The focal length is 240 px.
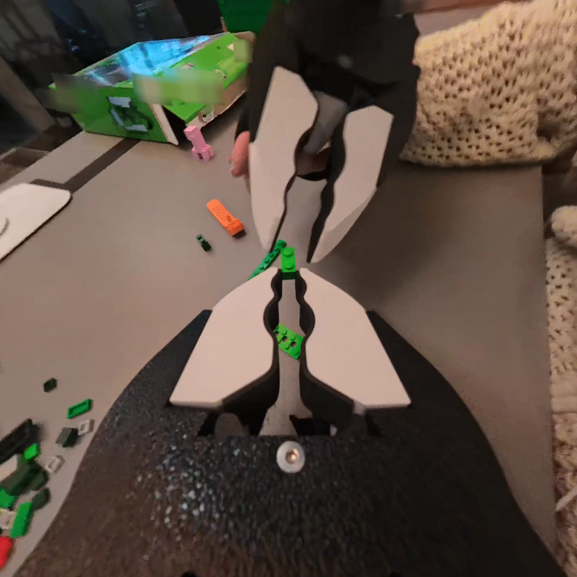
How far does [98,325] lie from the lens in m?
0.224

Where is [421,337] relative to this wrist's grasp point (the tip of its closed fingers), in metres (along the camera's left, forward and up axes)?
(-0.093, 0.026, -0.044)

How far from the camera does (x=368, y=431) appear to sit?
0.061 m

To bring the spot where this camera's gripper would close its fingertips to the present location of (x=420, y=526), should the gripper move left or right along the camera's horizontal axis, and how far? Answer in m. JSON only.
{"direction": "right", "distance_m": 0.022}

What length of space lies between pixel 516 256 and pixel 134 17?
4.035 metres

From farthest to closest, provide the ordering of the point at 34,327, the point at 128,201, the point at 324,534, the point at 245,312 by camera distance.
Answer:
the point at 128,201 > the point at 34,327 > the point at 245,312 > the point at 324,534

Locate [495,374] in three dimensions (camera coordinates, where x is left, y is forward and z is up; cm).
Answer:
(-12.8, 15.0, -5.4)

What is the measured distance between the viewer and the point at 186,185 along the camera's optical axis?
0.326 m

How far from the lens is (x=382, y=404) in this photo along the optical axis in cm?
6.3

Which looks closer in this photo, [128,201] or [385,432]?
[385,432]

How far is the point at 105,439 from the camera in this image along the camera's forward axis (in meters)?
0.056

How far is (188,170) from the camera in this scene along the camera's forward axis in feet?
1.137

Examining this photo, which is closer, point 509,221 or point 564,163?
point 509,221

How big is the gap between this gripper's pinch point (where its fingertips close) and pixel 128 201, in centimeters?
30.7

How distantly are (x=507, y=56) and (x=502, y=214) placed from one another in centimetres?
12.3

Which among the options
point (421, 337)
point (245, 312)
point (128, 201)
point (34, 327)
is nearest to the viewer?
point (245, 312)

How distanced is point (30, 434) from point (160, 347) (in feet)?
0.324

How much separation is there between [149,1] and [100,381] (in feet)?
13.056

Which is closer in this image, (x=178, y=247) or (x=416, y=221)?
(x=416, y=221)

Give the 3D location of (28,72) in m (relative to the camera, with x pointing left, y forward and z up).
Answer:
(2.677, 2.494, 2.225)

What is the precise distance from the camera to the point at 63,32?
2448mm

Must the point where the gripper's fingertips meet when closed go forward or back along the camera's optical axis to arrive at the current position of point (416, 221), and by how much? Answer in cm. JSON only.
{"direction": "forward", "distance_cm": 8.3}

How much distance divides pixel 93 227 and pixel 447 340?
404 mm

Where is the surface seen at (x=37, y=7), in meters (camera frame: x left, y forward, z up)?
(2.407, 2.323, 2.701)

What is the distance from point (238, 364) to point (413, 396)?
0.050 m

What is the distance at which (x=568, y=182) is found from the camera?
0.232 m

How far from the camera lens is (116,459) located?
0.052 meters
